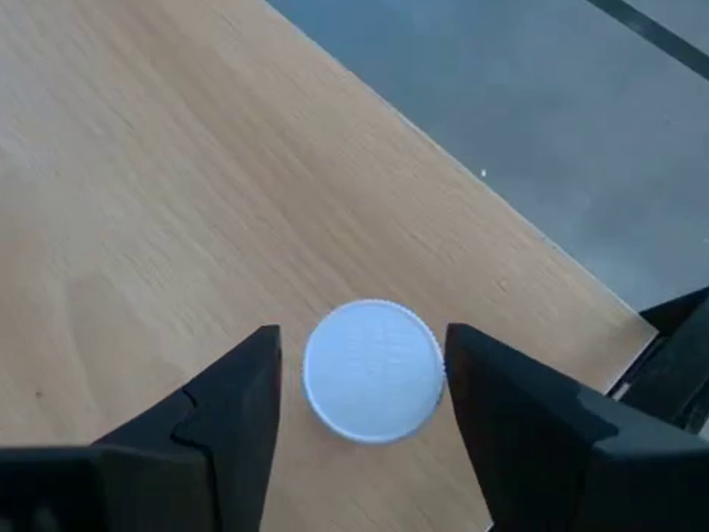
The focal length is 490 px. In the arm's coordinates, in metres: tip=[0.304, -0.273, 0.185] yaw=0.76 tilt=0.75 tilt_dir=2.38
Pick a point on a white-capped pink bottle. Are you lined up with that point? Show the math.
White-capped pink bottle: at (371, 370)
Going straight down, the gripper lands at: (372, 342)
Error right in the image ≈ -0.002 m
Error up in the image ≈ -0.009 m
Image right, in the arm's axes = (cos(yaw), sin(yaw)) = (cos(0.76), sin(0.76)) = (0.725, 0.689)
Image up, in the arm's axes = (-sin(yaw), cos(yaw)) = (-0.689, 0.725)
Move = error right × image right + error up × image up = -0.002 × (0.725, 0.689) + (-0.009) × (-0.689, 0.725) = (0.005, -0.008) m
Goal = tip + move = (0.304, -0.273) + (0.005, -0.008) = (0.309, -0.281) m
Distance to move = √(0.005² + (-0.008)²) = 0.009 m
Lined up (within 0.02 m)? 0.009 < 0.02, so yes
